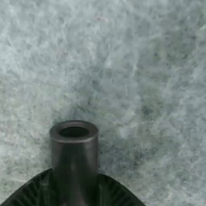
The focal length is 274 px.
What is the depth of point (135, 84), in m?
0.113
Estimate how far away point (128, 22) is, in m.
0.107
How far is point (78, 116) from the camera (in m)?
0.117
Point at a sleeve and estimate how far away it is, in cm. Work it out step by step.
Pixel: (74, 159)
Opposite edges: (52, 168), (97, 168)
Apparent span = 97 − 52 = 45 px
Physical span ≈ 1.8 cm
Distance = focal length × physical span ÷ apparent span = 274 × 1.8 ÷ 45 = 11.0 cm
